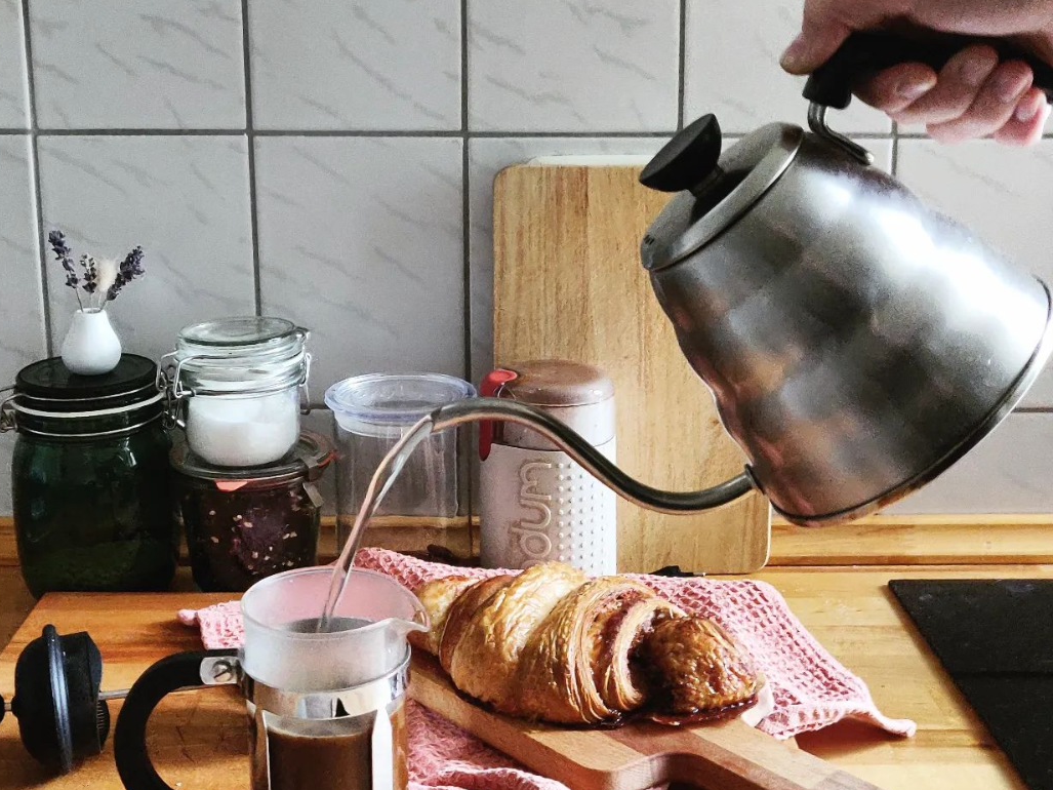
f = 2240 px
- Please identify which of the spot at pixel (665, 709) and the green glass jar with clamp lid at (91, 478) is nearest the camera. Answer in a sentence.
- Looking at the spot at pixel (665, 709) and the green glass jar with clamp lid at (91, 478), what sits nearer the lens is the spot at pixel (665, 709).
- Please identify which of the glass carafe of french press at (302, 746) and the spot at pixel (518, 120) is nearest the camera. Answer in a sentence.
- Looking at the glass carafe of french press at (302, 746) and the spot at pixel (518, 120), what sits nearer the lens is the glass carafe of french press at (302, 746).
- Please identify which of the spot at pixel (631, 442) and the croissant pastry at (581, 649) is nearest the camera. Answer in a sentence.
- Looking at the spot at pixel (631, 442) and the croissant pastry at (581, 649), what sits nearer the lens is the croissant pastry at (581, 649).
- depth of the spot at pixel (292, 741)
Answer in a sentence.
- The spot at pixel (292, 741) lies at roughly 98.0 centimetres from the camera.
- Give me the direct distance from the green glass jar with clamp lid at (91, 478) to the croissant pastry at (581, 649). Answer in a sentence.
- The green glass jar with clamp lid at (91, 478) and the croissant pastry at (581, 649) are 33.1 centimetres apart.
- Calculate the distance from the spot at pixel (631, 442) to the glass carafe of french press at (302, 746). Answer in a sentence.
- The real-world distance between the spot at pixel (631, 442) and the glass carafe of french press at (302, 746) is approximately 43.6 centimetres.
